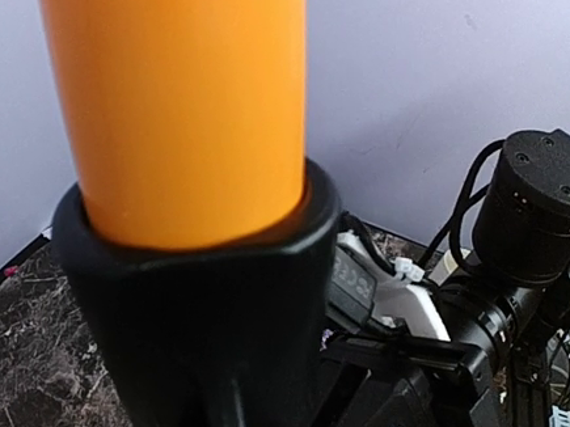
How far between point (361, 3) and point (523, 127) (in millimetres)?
347

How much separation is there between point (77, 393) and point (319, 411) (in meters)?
0.355

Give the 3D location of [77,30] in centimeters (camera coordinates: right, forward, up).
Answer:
(-2.1, 4.1, 1.9)

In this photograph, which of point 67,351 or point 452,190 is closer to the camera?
point 67,351

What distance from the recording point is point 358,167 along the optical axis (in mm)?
842

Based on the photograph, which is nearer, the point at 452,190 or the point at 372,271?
the point at 372,271

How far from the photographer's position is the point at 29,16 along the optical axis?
45.2 centimetres

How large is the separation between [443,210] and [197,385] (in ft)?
2.747

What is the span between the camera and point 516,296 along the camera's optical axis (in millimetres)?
220

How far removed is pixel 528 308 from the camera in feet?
0.737

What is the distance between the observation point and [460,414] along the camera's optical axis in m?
0.168

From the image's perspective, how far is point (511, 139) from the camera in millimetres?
203

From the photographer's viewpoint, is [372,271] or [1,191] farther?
[1,191]

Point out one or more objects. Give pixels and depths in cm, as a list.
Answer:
- microphone [169,56]: 4.2 cm

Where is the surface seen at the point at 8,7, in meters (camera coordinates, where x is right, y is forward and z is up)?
(-0.313, 0.414, 0.246)

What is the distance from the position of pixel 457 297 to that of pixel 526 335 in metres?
0.511

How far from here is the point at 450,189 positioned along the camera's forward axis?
0.805 metres

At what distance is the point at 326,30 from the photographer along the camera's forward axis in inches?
28.58
